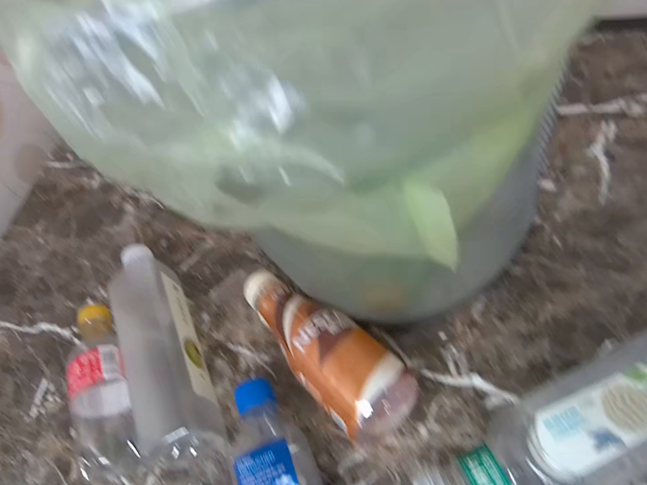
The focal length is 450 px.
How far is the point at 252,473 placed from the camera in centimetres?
28.1

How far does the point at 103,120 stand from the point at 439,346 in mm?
282

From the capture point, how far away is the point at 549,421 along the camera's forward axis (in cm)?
24.7

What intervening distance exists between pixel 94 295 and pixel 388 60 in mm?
460

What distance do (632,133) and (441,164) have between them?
27.4 cm

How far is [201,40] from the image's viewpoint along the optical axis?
0.118 meters

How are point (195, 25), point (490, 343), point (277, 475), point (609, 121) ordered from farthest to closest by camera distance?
point (609, 121) → point (490, 343) → point (277, 475) → point (195, 25)

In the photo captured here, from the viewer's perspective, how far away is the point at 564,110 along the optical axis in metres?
0.410

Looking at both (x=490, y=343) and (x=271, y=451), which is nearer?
(x=271, y=451)

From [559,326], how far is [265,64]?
0.287m

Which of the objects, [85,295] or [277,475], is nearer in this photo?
[277,475]

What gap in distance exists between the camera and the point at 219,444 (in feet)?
1.128

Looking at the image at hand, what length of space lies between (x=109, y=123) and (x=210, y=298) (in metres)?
0.315

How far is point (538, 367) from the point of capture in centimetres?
31.7

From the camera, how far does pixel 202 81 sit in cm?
12.4

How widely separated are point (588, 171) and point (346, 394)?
0.251 m

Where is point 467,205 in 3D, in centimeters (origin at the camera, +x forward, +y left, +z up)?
(21.2, -6.3, 1.4)

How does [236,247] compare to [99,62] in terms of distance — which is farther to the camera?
[236,247]

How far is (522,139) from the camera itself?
21.0 centimetres

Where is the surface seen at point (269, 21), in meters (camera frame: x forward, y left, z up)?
(0.119, 0.015, 0.051)

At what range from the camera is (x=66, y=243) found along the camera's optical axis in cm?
53.9

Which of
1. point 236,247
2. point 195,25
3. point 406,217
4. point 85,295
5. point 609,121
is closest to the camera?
point 195,25

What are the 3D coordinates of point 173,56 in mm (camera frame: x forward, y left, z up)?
(120, 40, 45)
